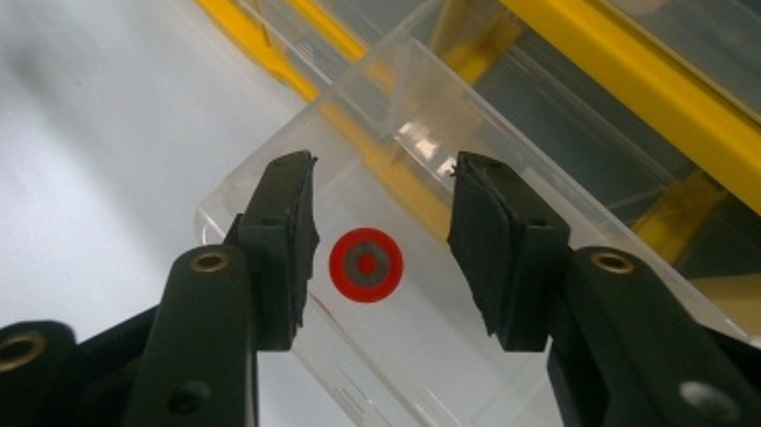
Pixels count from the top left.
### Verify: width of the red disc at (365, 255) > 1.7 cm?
yes

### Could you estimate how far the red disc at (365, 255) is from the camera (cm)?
17.8 cm, roughly.

